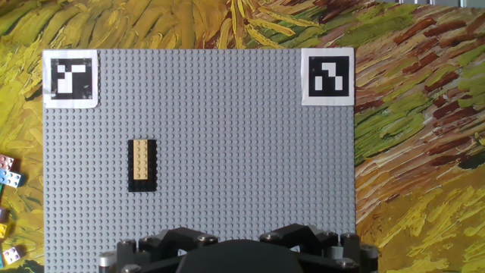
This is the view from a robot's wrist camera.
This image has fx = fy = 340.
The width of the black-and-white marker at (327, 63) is 0.065 m.
